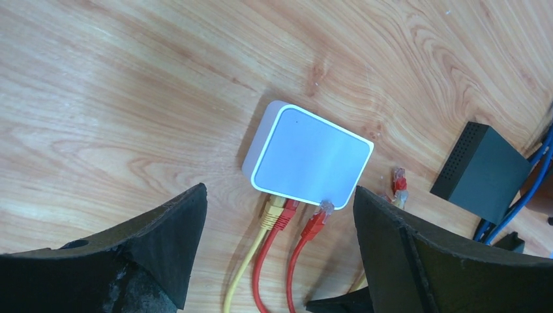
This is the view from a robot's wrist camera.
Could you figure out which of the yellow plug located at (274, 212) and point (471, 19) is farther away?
Point (471, 19).
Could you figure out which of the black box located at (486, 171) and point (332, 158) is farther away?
The black box located at (486, 171).
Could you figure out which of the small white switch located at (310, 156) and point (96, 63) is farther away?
The small white switch located at (310, 156).
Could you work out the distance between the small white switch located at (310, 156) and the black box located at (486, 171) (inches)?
10.3in.
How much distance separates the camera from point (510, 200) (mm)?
406mm.
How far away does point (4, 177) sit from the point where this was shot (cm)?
16.3cm.
